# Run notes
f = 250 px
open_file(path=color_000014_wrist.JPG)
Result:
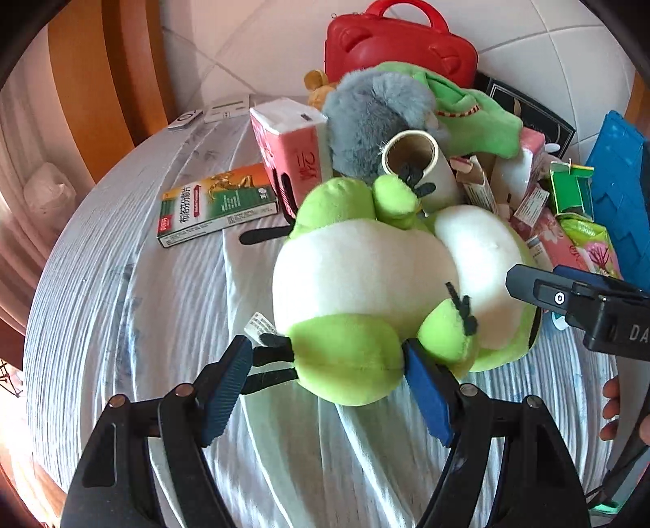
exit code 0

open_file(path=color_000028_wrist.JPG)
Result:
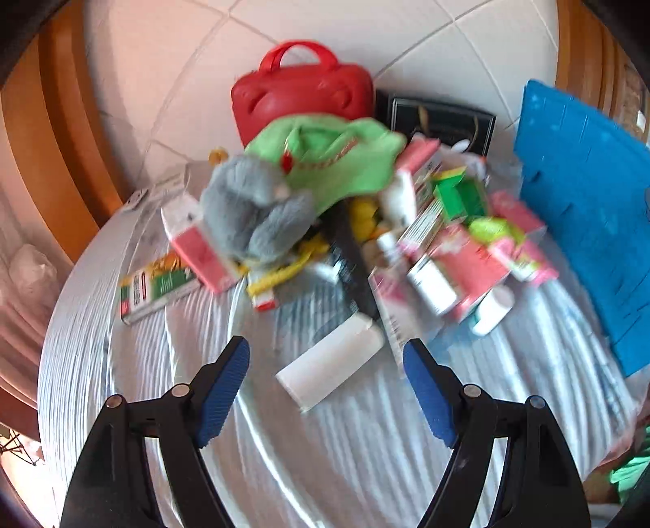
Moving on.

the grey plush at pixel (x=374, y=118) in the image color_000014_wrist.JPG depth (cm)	16
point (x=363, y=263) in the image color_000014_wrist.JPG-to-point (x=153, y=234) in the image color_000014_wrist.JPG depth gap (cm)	12
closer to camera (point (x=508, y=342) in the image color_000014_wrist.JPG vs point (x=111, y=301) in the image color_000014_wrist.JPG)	point (x=508, y=342) in the image color_000014_wrist.JPG
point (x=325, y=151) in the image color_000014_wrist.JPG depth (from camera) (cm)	19
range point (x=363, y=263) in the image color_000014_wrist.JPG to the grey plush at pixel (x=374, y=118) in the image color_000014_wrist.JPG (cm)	12
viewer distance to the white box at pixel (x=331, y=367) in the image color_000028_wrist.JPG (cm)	21
